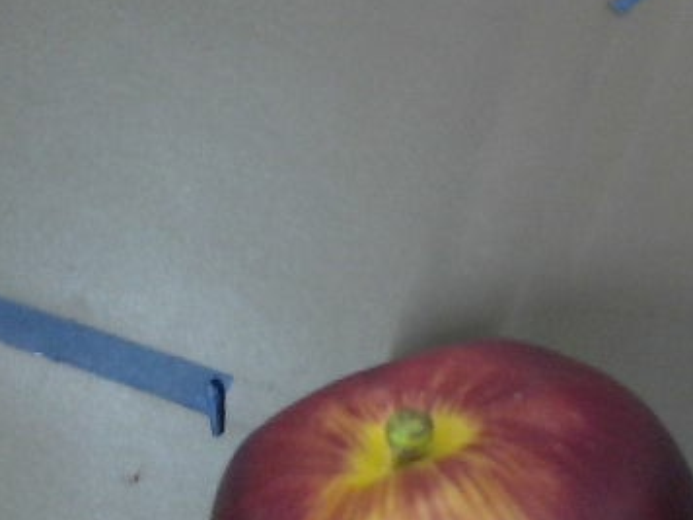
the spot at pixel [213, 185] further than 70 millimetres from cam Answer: yes
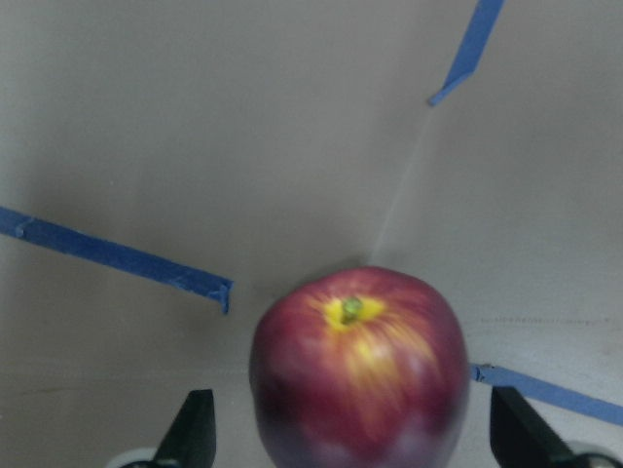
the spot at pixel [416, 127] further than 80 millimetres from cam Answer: yes
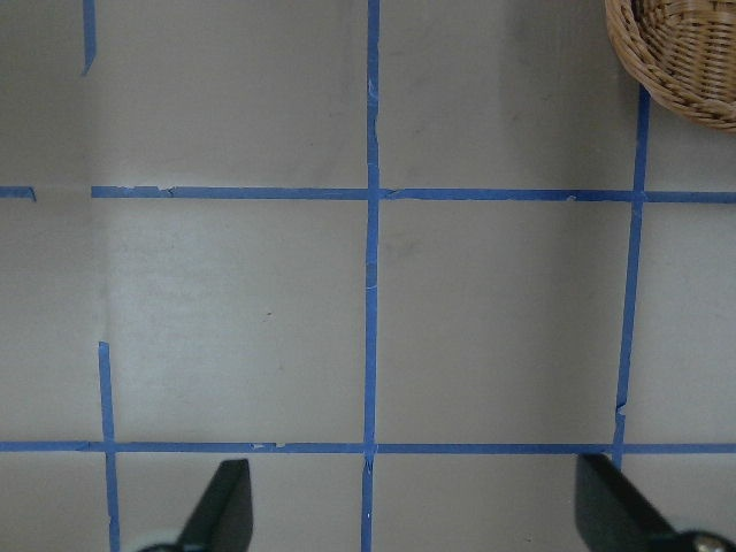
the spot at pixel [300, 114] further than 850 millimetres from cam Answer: no
